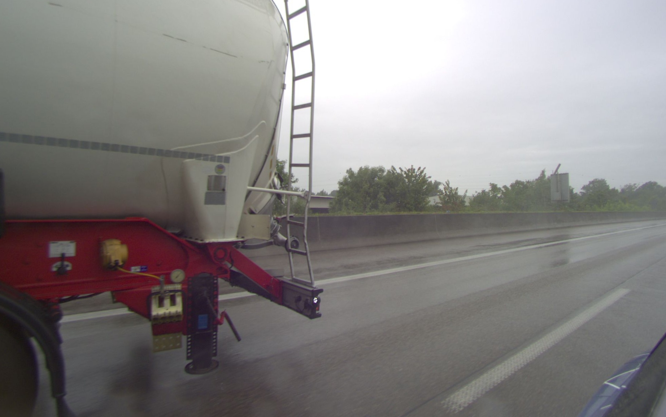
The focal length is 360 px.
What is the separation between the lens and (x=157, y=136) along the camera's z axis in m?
2.36

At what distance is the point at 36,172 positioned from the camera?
6.52 ft

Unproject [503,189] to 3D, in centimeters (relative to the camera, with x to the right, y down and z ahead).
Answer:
(2289, -246, 4842)

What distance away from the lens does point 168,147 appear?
7.71ft

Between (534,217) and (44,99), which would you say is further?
(534,217)

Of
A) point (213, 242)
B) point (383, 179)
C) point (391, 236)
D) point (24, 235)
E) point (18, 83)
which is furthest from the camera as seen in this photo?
point (383, 179)

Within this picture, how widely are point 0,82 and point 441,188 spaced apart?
32.4m

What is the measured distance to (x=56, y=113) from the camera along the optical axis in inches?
79.9

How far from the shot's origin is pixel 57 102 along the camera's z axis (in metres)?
2.01

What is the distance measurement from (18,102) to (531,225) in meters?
25.8

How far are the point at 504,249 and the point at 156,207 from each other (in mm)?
12017

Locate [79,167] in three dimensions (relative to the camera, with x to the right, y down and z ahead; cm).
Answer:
(-151, -24, 212)

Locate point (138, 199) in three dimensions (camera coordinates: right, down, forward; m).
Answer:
(-1.35, -0.06, 2.47)

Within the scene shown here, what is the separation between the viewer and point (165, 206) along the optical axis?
105 inches

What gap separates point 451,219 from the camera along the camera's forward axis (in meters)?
17.2

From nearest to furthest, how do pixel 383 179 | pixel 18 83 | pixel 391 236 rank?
pixel 18 83 < pixel 391 236 < pixel 383 179

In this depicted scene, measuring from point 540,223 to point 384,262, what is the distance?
63.8ft

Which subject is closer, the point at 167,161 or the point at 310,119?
the point at 167,161

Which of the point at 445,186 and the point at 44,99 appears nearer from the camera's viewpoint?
the point at 44,99

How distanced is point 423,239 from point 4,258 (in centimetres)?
1449

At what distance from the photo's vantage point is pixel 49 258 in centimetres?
211

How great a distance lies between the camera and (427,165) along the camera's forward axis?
2775 centimetres

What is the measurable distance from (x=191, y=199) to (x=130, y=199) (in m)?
0.43
